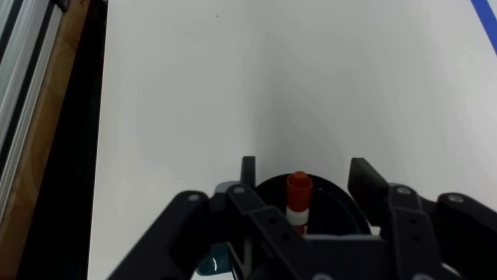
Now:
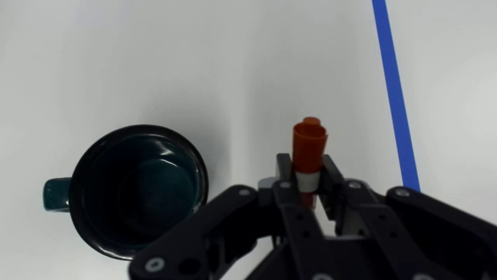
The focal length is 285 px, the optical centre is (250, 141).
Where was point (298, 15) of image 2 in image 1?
[392, 26]
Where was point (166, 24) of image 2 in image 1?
[262, 59]
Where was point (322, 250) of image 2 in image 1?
on the gripper
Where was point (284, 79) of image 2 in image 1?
[393, 95]
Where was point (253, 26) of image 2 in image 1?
[348, 45]
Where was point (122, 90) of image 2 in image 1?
[232, 131]
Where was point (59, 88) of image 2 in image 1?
[175, 138]
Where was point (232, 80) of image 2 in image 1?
[339, 105]
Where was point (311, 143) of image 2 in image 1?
moved
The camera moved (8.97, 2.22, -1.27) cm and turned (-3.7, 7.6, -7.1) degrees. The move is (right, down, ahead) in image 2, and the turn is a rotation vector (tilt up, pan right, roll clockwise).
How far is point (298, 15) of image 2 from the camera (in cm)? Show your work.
Same point in image 1: (392, 26)
Lens distortion: small
Without the rotation = (392, 26) rotated by (3.7, -7.6, 7.1) degrees = (364, 27)
Shift in x = 364 − 298 = 66 px
Pixels from centre = 364 − 250 = 114 px
Depth = (focal length × move right − pixels from centre × move ahead) / shift = (285 × 8.97 − 114 × (-1.27)) / 66 = (2556.45 − (-144.78)) / 66 = 2701.23 / 66 = 40.9 cm
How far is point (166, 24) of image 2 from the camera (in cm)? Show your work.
Same point in image 1: (262, 59)
Lens distortion: small
Without the rotation = (262, 59) rotated by (3.7, -7.6, 7.1) degrees = (236, 38)
Shift in x = 236 − 166 = 70 px
Pixels from centre = 236 − 250 = -14 px
Depth = (focal length × move right − pixels from centre × move ahead) / shift = (285 × 8.97 − (-14) × (-1.27)) / 70 = (2556.45 − 17.78) / 70 = 2538.67 / 70 = 36.3 cm
